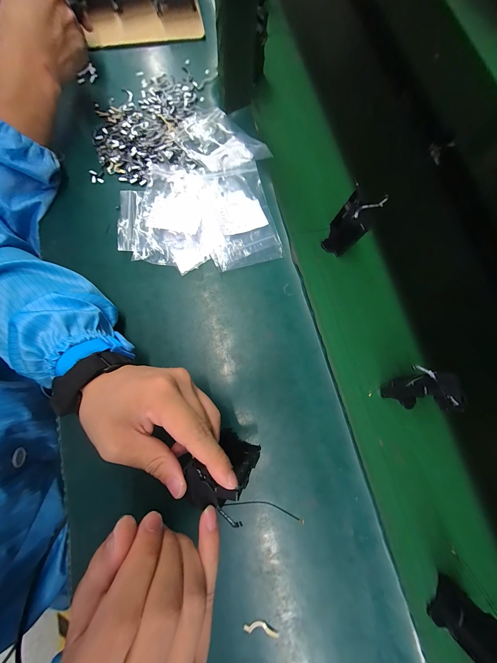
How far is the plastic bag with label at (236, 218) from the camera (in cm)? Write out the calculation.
Edge pixels: (224, 173), (247, 266)
Physical span: about 13.7 cm
Span in the image = sqrt((247 - 224)^2 + (266 - 173)^2) = 96 px
Focal length: about 220 px
Depth = focal length * physical span / span in the image = 220 * 13.7 / 96 = 31.4 cm
